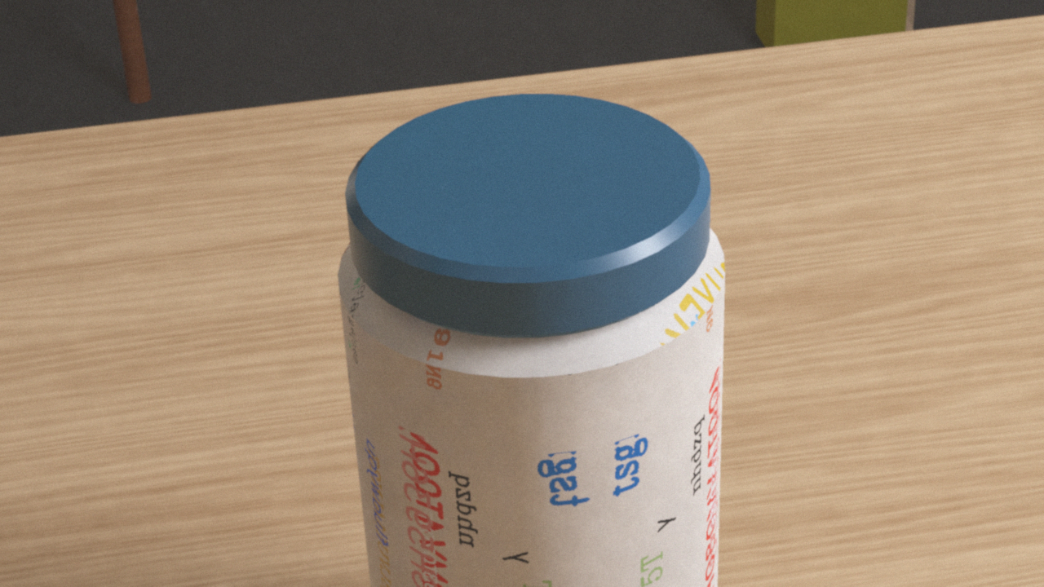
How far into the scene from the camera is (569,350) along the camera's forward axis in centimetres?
34.5

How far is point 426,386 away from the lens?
35.1 centimetres

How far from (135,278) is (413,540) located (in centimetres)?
25.3

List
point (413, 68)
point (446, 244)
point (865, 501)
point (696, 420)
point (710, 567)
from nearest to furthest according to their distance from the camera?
point (446, 244), point (696, 420), point (710, 567), point (865, 501), point (413, 68)

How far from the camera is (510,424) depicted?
0.350 metres

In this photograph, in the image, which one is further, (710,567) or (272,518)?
(272,518)

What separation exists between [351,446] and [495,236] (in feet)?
0.638

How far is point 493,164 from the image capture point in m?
0.367

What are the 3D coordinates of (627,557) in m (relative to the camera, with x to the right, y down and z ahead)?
(0.020, 0.050, 0.372)

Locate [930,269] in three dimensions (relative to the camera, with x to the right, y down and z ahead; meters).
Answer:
(0.124, -0.007, 0.591)

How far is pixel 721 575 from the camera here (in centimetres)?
48.0

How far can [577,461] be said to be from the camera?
0.355 metres

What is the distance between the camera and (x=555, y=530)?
363 mm

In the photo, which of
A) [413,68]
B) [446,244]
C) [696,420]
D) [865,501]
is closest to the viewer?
[446,244]

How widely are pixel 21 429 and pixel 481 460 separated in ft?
0.745

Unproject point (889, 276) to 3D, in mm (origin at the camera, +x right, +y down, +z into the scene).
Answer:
(111, -5, 588)

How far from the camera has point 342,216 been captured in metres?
0.630

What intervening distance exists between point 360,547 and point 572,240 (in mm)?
174

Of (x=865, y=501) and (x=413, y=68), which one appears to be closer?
(x=865, y=501)

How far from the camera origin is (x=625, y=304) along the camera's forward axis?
344 millimetres

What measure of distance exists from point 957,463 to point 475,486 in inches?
7.75

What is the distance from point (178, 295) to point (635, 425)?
271 mm

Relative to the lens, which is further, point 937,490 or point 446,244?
point 937,490
